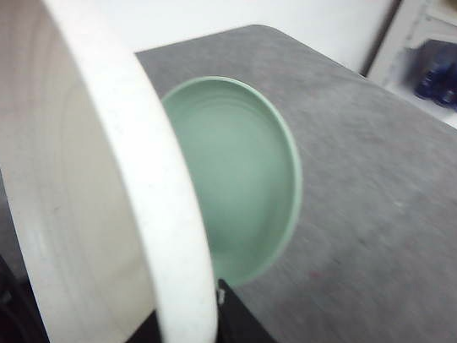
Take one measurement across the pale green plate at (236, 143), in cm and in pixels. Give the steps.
Actual size ~ 17.9 cm
Edge pixels: (215, 77), (271, 262)
Apparent size = sqrt((271 - 215)**2 + (262 - 77)**2) = 193 px
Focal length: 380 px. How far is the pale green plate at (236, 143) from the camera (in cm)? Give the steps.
Depth = focal length * actual size / apparent size = 380 * 17.9 / 193 = 35.2 cm
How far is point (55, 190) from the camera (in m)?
0.21
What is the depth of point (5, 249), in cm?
40.5
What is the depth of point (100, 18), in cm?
8.4
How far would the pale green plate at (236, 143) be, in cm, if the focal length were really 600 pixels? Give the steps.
Depth = focal length * actual size / apparent size = 600 * 17.9 / 193 = 55.6 cm
